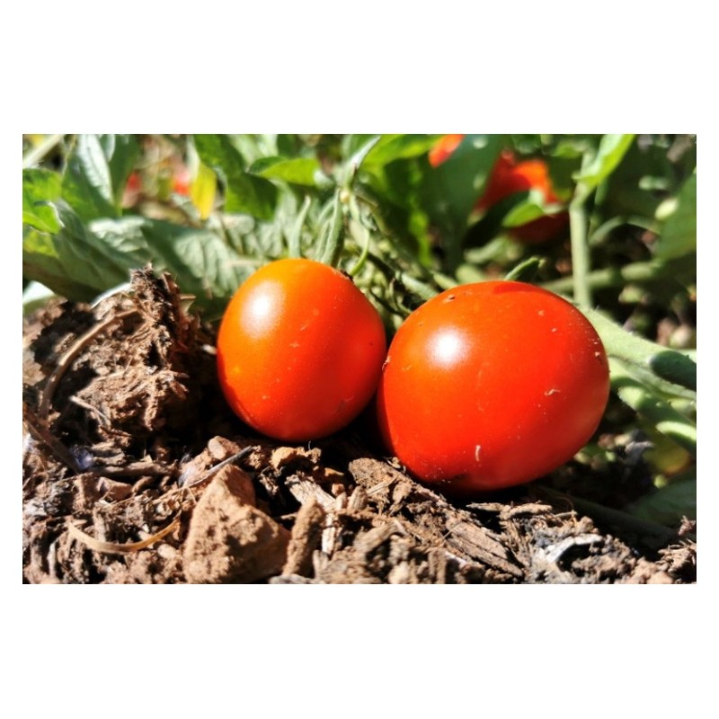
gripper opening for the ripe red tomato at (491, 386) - 0.05 m
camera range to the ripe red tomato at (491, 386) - 0.24 m
